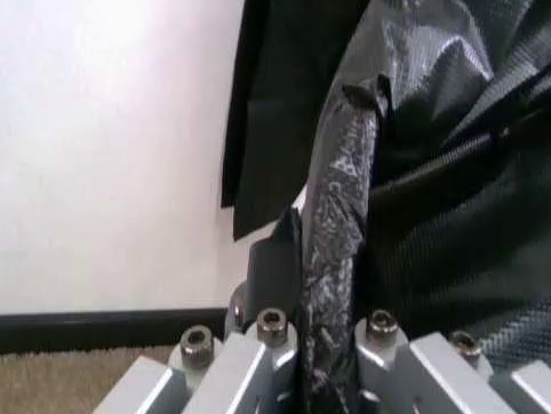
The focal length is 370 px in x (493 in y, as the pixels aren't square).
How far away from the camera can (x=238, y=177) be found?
1.198 feet

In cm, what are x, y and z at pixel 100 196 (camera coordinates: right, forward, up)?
(-17.3, 36.6, 0.8)

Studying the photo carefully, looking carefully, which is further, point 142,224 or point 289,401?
point 142,224

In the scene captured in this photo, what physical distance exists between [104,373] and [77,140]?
9.44 inches

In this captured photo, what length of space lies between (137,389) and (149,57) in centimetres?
27.9

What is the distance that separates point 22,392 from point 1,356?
4.5 centimetres

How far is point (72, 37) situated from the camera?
0.290 meters

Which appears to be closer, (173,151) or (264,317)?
(264,317)

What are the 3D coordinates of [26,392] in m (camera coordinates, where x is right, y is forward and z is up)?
(-0.286, 0.414, -0.160)

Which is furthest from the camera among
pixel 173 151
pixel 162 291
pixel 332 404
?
pixel 162 291

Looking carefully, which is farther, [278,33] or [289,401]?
[278,33]

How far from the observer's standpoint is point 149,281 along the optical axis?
0.445 meters

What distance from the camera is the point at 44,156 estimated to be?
0.330 m

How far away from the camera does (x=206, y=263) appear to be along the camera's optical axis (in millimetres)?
455

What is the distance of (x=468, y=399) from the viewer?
0.068 meters

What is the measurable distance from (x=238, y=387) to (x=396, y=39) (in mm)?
96

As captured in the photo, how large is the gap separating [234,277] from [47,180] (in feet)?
0.758

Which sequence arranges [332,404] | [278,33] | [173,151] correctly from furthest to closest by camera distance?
[173,151], [278,33], [332,404]

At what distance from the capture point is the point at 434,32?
124mm

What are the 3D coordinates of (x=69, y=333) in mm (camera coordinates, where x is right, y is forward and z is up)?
(-251, 442, -115)

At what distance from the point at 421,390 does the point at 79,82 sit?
319mm

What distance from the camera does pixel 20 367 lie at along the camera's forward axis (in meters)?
0.425

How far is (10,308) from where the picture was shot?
1.327 feet
